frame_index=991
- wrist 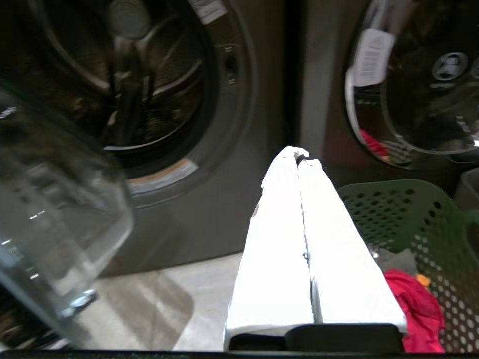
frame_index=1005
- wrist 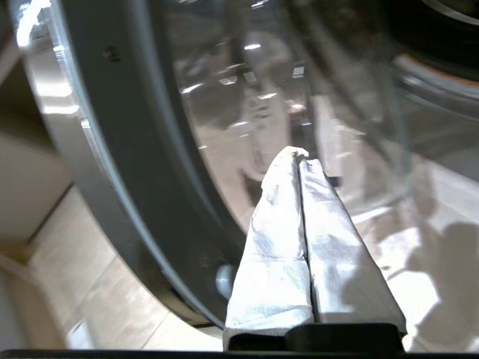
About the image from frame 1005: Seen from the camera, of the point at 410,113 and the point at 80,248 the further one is the point at 80,248.
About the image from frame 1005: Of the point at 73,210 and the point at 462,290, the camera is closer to the point at 462,290.
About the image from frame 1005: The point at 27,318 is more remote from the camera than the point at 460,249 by 32.1 inches.
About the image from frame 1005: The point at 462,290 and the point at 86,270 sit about 57.0 inches from each other.
